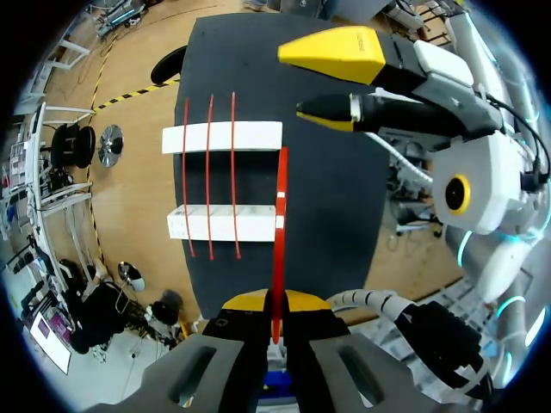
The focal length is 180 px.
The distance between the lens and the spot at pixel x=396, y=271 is 1.751 metres.
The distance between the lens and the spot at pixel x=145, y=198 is 1.183 metres.
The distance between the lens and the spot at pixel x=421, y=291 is 2.012 metres.
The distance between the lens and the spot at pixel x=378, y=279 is 1.733 metres.
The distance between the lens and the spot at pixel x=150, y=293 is 1.445 metres.
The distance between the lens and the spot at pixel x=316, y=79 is 0.436 metres.
